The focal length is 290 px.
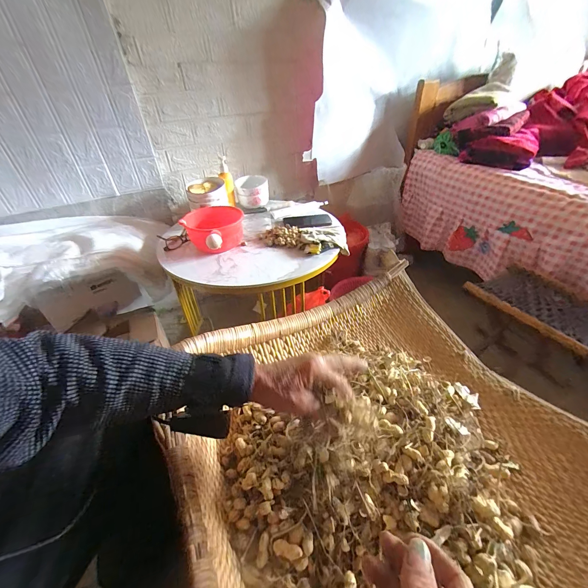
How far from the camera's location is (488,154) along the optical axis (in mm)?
1176

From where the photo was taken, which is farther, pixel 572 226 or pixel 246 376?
pixel 572 226

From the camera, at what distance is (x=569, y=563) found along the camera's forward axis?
0.374m

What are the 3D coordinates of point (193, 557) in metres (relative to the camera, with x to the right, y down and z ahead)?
(-0.110, 0.288, 0.316)

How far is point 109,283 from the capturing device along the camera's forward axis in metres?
0.984

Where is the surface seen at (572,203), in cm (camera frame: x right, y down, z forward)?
(89.7, -29.1, 93.1)

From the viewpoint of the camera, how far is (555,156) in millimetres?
1206

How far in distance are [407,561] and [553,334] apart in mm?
750

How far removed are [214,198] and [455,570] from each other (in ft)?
3.167

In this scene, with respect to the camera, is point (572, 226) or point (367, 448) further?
point (572, 226)

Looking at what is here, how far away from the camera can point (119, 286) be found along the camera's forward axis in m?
1.018

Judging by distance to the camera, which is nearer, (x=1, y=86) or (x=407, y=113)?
(x=1, y=86)

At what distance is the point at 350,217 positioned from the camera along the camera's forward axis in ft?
4.582

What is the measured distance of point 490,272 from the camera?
1.151m

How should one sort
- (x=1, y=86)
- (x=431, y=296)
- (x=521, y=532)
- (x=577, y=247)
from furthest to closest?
1. (x=431, y=296)
2. (x=577, y=247)
3. (x=1, y=86)
4. (x=521, y=532)

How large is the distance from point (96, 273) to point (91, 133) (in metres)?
0.435

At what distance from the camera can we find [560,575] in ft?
1.202

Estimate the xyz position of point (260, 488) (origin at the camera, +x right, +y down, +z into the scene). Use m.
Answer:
(-0.049, 0.281, 0.418)

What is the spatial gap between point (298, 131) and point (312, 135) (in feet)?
0.183

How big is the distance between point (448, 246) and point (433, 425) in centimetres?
107.1

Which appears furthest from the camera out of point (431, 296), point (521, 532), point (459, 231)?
point (431, 296)

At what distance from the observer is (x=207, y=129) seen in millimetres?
1012

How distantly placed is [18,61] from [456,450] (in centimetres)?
125.8
